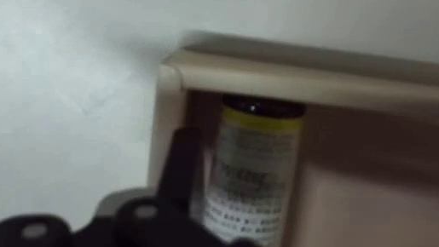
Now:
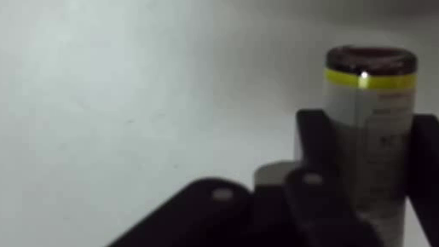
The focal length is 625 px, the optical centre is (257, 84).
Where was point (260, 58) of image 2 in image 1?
out of view
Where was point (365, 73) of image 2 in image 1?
moved
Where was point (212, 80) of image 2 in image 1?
out of view
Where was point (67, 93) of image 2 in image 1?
out of view
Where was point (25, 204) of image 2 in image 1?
out of view
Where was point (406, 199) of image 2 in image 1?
on the gripper
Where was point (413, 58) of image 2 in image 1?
moved
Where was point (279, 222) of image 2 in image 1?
on the gripper
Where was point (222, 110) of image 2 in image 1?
out of view
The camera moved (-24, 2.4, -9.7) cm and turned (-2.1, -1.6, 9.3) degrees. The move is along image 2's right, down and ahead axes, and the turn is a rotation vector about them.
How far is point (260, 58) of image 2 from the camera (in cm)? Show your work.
In image 1: out of view, so can't triangulate
Depth ~ 28.8 cm
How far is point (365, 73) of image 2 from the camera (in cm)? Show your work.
In image 1: it moved, so can't triangulate
Depth ~ 16.0 cm
